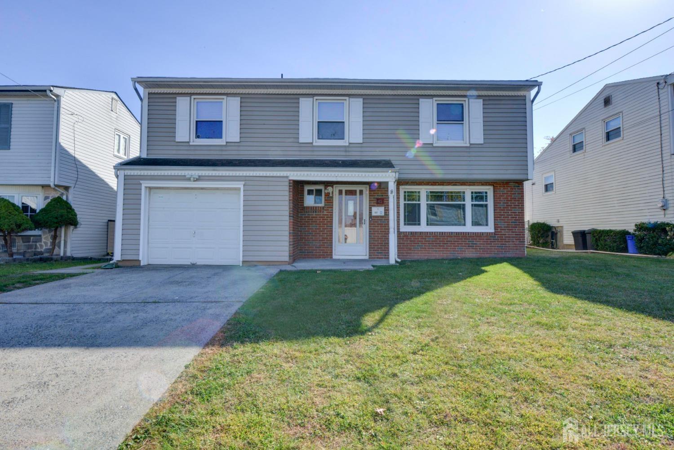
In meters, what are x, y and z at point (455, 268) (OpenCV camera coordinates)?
(2.67, 0.99, 7.12)

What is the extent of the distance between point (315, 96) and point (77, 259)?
10.1m

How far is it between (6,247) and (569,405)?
15.1 m

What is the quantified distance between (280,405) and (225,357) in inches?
35.1

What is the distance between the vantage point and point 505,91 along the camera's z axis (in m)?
9.41

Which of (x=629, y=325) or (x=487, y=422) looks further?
(x=629, y=325)

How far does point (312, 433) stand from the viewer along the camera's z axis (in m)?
1.77

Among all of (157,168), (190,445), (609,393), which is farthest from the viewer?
(157,168)

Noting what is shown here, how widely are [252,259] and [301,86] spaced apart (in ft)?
17.0

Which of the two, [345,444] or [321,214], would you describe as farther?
[321,214]

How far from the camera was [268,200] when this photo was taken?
826 centimetres

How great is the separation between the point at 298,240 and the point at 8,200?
9300 mm

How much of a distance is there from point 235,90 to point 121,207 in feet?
14.6

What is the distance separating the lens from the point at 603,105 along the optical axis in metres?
13.4

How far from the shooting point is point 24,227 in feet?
32.7

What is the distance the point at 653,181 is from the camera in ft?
37.1

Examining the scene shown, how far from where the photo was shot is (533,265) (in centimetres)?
738

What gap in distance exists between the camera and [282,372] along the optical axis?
7.95ft

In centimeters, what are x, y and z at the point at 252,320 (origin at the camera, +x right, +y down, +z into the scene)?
(-97, 110, 365)

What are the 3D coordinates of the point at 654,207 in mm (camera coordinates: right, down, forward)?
(11253, -613, 11195)

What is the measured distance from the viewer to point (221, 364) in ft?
8.36

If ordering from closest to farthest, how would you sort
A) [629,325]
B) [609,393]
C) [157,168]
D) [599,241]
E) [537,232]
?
[609,393] → [629,325] → [157,168] → [599,241] → [537,232]

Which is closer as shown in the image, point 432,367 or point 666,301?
point 432,367
